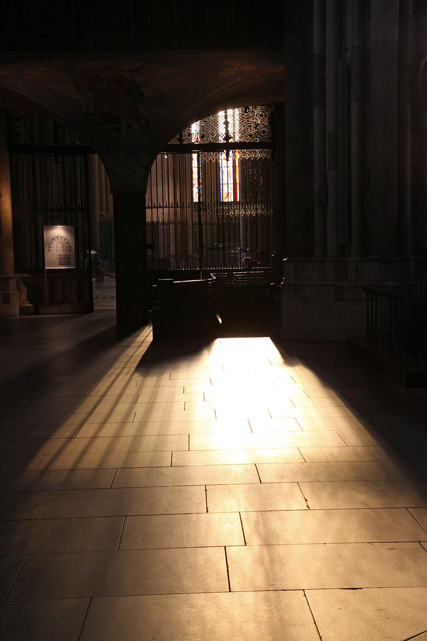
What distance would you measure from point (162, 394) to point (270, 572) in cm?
368

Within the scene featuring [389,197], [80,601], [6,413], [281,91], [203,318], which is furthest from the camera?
[281,91]

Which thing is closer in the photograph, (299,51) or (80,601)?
(80,601)

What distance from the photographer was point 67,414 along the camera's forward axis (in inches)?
224

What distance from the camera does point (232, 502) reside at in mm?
3625

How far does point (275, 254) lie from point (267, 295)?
2.38 meters

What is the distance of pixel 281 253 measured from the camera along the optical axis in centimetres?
1584

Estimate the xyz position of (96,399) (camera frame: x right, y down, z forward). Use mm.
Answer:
(-1039, 697, 6262)

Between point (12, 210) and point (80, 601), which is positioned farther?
point (12, 210)

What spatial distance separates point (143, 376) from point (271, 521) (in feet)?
13.6

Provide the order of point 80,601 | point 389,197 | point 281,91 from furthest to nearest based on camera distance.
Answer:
1. point 281,91
2. point 389,197
3. point 80,601

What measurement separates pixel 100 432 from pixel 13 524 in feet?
5.68

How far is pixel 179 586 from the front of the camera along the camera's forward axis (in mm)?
2715

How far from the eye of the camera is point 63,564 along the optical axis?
116 inches

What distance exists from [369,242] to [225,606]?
7327 millimetres

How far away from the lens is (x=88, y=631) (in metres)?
2.41

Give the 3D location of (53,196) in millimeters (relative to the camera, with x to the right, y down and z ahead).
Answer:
(-3372, -2599, 14844)

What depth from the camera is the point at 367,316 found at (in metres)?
8.70

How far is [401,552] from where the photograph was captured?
118 inches

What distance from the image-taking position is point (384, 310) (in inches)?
356

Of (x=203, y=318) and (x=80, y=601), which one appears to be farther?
(x=203, y=318)

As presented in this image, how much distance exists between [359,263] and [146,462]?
18.8 ft

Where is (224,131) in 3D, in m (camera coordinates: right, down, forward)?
(0.23, -3.94, 14.72)
